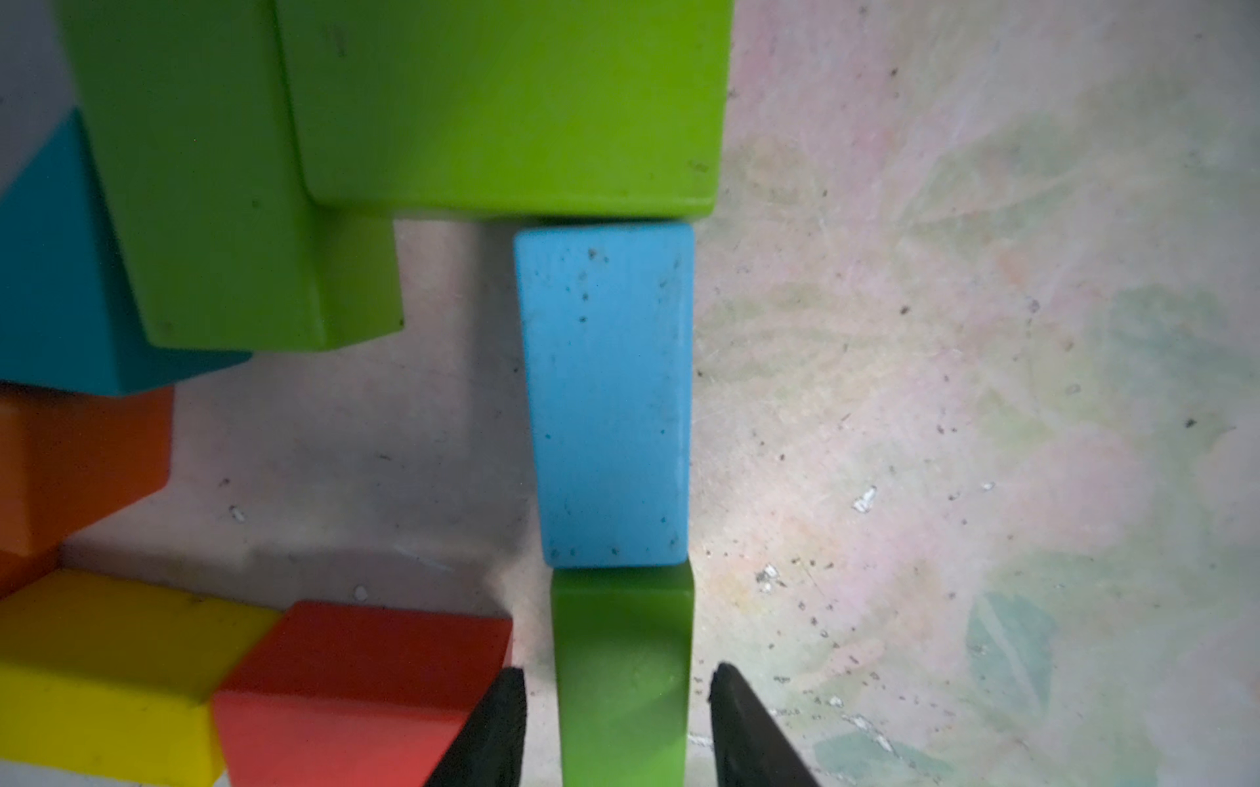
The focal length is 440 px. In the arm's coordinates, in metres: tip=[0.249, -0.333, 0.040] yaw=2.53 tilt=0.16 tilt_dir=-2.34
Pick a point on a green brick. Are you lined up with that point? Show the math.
Green brick: at (621, 673)
Spot straight below the gripper: (619, 663)
Gap right in the image ~ 0.000 m
Gap up in the image ~ 0.001 m
Image right, in the arm's axes = (cos(yaw), sin(yaw)) = (cos(2.53), sin(2.53)) = (-0.819, 0.574)
Image up, in the arm's axes = (-sin(yaw), cos(yaw)) = (-0.574, -0.819)
Move = gap right * image right + gap up * image up = 0.000 * (-0.819, 0.574) + 0.001 * (-0.574, -0.819) = (-0.001, -0.001) m
New position = tip + move = (0.249, -0.333) + (-0.001, -0.001) = (0.248, -0.334) m
Length of the move = sqrt((-0.001)**2 + (-0.001)**2) = 0.001 m
Lined up (within 0.02 m)? 0.001 < 0.02, so yes
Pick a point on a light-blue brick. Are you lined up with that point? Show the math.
Light-blue brick: at (608, 395)
Spot straight below the gripper: (619, 663)
Gap right in the image ~ -0.002 m
Gap up in the image ~ 0.057 m
Image right, in the arm's axes = (cos(yaw), sin(yaw)) = (cos(2.53), sin(2.53)) = (-0.819, 0.574)
Image up, in the arm's axes = (-sin(yaw), cos(yaw)) = (-0.574, -0.819)
Move = gap right * image right + gap up * image up = -0.002 * (-0.819, 0.574) + 0.057 * (-0.574, -0.819) = (-0.031, -0.048) m
New position = tip + move = (0.249, -0.333) + (-0.031, -0.048) = (0.218, -0.381) m
Length of the move = sqrt((-0.031)**2 + (-0.048)**2) = 0.057 m
Lined up (within 0.02 m)? 0.057 >= 0.02, so no
